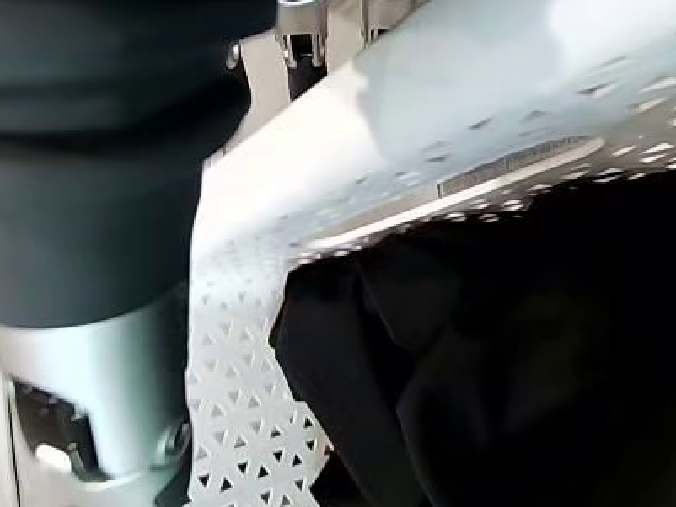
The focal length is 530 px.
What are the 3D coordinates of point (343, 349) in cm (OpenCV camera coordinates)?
(0.2, 3.8, 21.2)

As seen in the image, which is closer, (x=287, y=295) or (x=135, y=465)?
(x=135, y=465)

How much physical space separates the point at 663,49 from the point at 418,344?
12.8 cm

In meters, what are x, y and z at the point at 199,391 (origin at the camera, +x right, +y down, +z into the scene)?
(-0.061, 0.060, 0.234)

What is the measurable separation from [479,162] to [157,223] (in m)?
0.08

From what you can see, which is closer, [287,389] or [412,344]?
[412,344]

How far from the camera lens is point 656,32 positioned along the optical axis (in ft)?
0.25

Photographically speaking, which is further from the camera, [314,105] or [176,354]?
[314,105]

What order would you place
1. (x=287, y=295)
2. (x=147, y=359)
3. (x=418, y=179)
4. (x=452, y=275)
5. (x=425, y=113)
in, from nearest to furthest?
(x=147, y=359), (x=425, y=113), (x=418, y=179), (x=452, y=275), (x=287, y=295)

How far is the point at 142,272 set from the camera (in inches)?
2.48

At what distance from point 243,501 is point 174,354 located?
17.9cm

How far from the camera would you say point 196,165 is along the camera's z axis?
60mm

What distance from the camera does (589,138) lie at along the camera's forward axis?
11.9 cm

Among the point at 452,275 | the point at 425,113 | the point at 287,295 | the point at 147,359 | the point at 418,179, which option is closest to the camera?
the point at 147,359

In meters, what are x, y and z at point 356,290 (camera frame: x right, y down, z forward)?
(0.007, 0.015, 0.217)

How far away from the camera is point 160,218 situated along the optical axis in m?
0.06

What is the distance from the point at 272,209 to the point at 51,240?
89mm

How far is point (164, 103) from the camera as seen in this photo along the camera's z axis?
0.05 meters

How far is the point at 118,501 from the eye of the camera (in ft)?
0.27

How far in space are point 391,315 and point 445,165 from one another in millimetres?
90

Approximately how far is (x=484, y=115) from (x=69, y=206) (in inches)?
2.70

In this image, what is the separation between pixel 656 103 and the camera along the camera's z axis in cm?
10.5

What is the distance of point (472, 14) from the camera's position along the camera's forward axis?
0.08 metres
